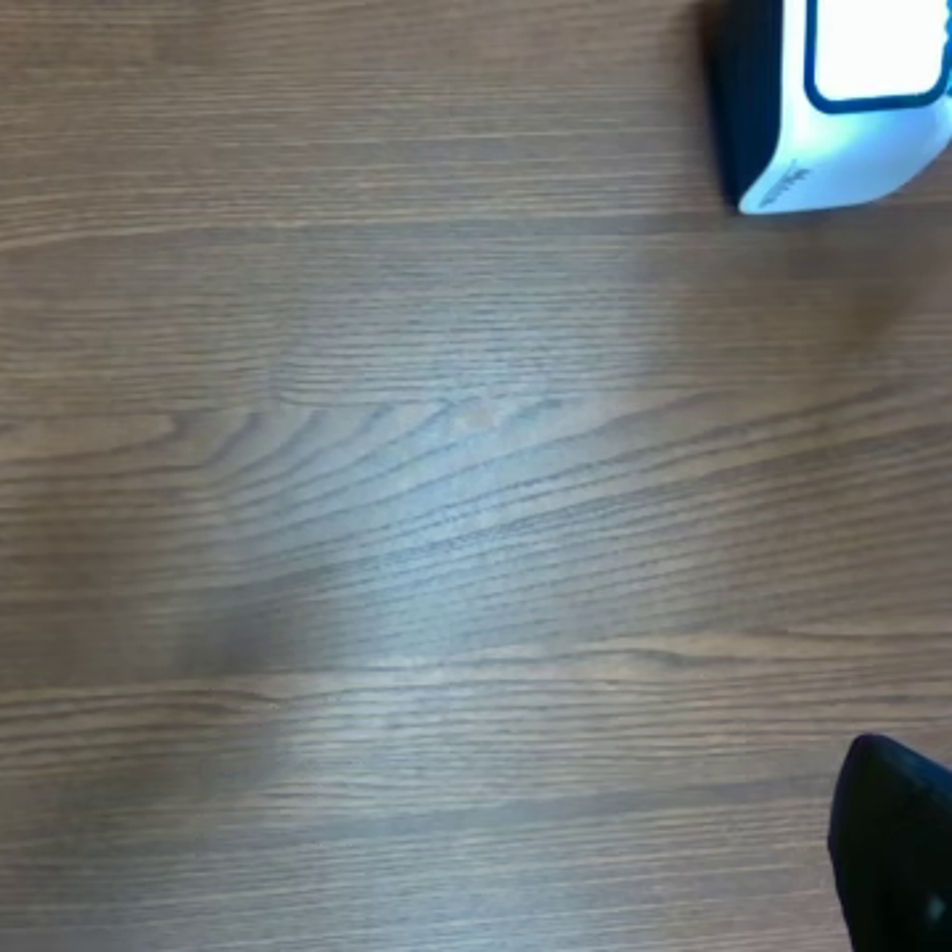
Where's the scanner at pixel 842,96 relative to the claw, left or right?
right
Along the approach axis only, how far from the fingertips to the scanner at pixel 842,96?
34.3 cm
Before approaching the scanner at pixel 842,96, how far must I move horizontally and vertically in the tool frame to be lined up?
right: 20.9 cm, up: 5.8 cm
